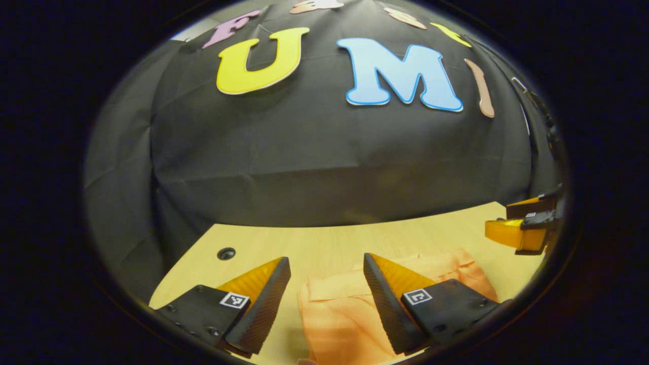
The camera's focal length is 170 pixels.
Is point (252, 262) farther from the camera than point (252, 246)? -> no
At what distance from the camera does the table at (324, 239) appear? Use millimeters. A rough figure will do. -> about 406 millimeters
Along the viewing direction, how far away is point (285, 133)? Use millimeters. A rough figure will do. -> about 393 millimeters
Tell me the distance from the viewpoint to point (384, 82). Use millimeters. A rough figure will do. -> about 316 millimeters
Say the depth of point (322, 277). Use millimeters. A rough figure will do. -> about 280 millimeters
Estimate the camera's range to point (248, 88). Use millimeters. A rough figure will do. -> about 358 millimeters
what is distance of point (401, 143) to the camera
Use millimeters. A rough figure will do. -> about 377 millimeters
